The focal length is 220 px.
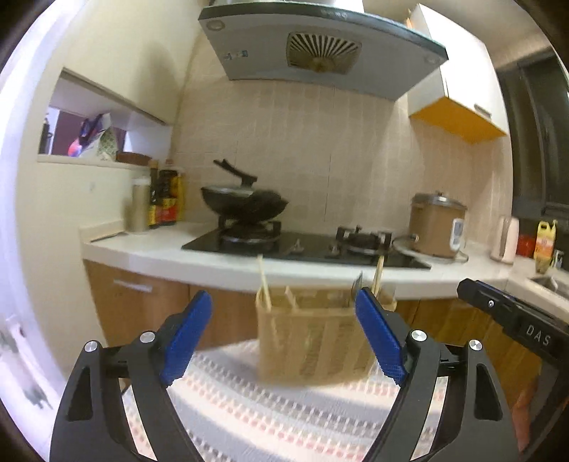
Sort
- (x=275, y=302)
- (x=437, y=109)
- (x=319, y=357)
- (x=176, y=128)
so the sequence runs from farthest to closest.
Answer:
1. (x=176, y=128)
2. (x=437, y=109)
3. (x=275, y=302)
4. (x=319, y=357)

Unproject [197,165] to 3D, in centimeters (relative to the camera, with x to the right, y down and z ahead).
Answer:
(-42.9, -34.1, 98.1)

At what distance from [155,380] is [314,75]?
1.169 metres

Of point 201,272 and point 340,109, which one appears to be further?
point 340,109

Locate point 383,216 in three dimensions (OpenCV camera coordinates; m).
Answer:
(0.504, -0.092, 1.026)

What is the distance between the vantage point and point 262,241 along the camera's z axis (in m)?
0.689

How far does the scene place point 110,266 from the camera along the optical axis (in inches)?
18.27

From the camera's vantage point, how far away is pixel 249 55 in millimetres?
704

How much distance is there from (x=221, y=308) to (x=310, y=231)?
2.128ft

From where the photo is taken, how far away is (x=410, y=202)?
1.011m

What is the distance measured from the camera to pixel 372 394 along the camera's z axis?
0.815 feet

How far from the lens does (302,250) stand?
0.595 metres

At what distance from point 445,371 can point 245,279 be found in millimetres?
423

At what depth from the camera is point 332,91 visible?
0.914 meters

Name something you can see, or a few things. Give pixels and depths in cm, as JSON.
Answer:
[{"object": "tan slatted utensil basket", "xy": [313, 341], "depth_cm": 25.5}, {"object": "bronze rice cooker", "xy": [436, 227], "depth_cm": 70.7}, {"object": "lidded black wok", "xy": [245, 203], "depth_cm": 61.3}, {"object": "white kitchen counter", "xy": [149, 249], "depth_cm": 50.4}]

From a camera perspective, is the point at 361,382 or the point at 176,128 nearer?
the point at 361,382

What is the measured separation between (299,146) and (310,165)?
0.343ft

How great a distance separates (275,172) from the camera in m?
0.992
